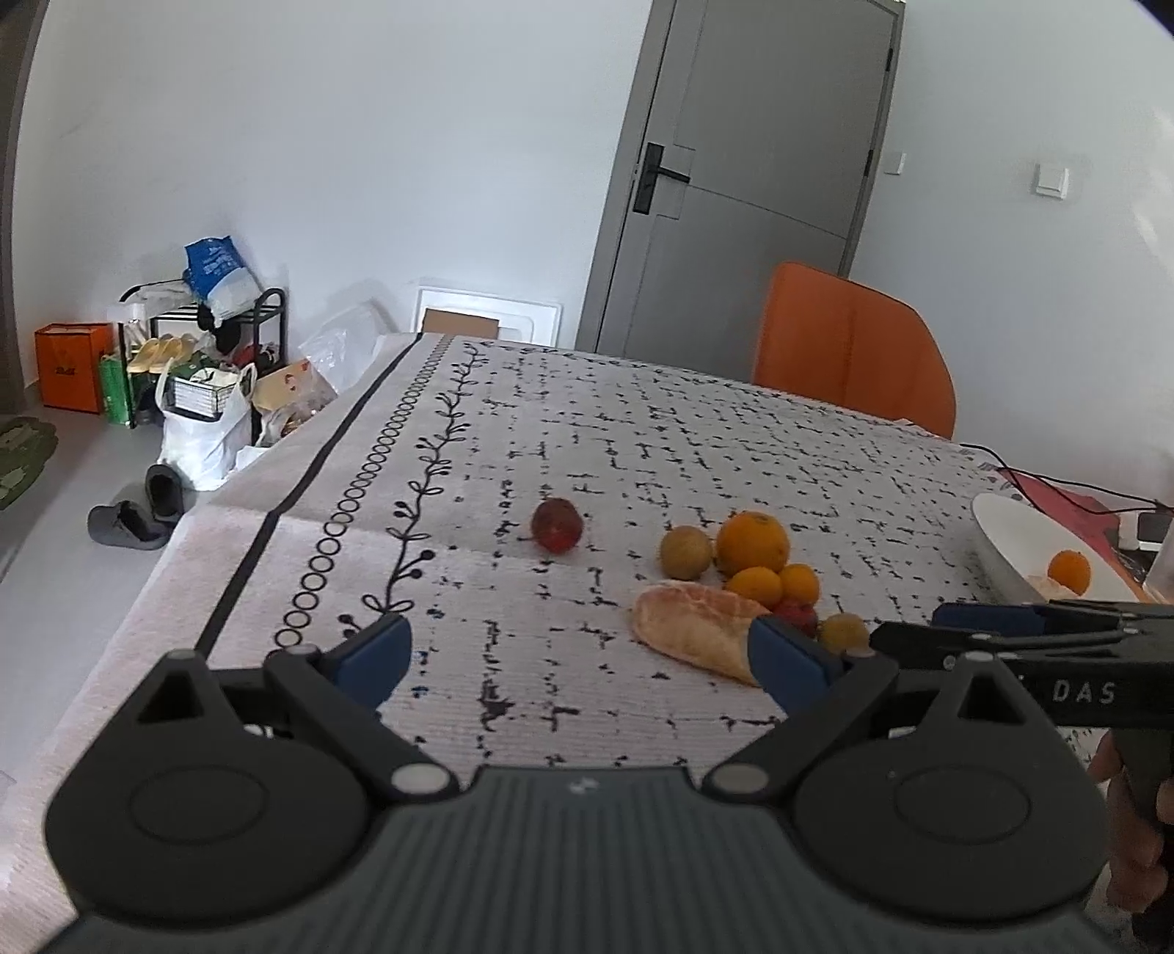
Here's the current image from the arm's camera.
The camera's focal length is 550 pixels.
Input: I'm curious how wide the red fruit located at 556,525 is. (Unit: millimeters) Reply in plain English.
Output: A gripper closing on the red fruit located at 556,525 needs an opening of about 24 mm.
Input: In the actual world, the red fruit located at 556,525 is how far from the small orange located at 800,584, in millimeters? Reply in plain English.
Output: In the real scene, the red fruit located at 556,525 and the small orange located at 800,584 are separated by 119 mm, point to point.
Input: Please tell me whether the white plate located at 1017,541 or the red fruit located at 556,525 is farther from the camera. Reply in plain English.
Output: In this photo, of the white plate located at 1017,541 and the red fruit located at 556,525, the more distant one is the white plate.
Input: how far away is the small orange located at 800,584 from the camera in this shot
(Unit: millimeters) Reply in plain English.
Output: The small orange located at 800,584 lies at roughly 242 mm from the camera.
